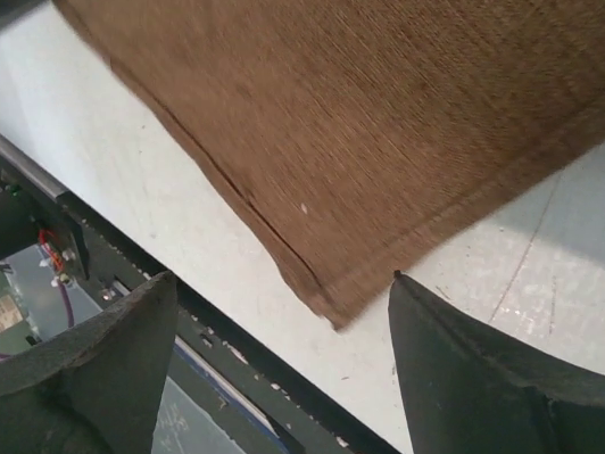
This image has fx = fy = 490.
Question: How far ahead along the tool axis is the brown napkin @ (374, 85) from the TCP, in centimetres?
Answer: 5.2 centimetres

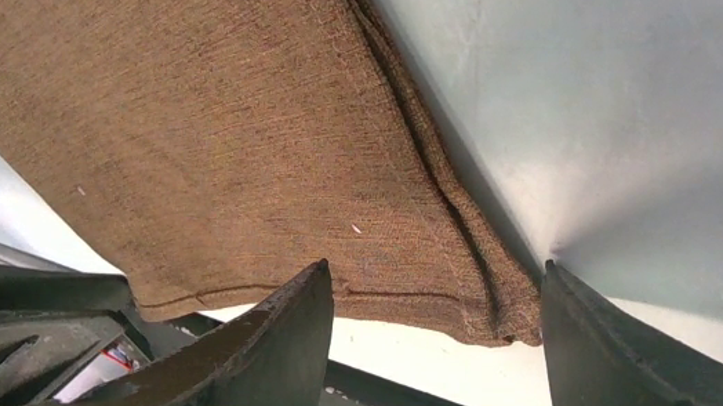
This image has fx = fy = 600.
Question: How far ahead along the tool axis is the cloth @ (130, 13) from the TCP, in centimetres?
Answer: 6.6 centimetres

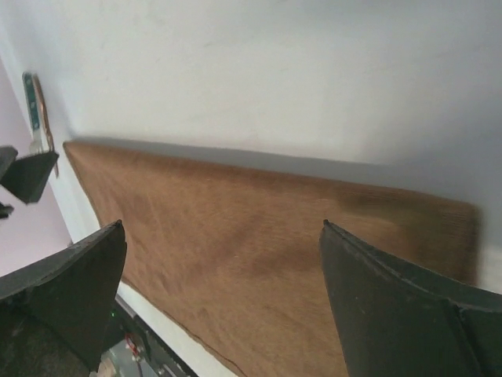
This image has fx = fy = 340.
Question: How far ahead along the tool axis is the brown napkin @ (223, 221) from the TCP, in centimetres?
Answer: 5.6 centimetres

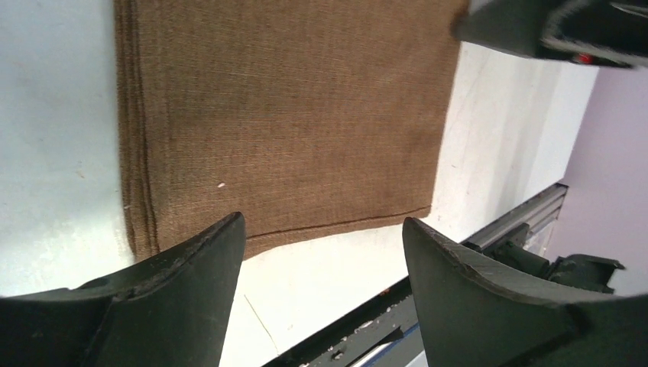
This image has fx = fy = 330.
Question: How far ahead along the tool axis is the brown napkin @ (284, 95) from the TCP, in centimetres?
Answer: 7.2 centimetres

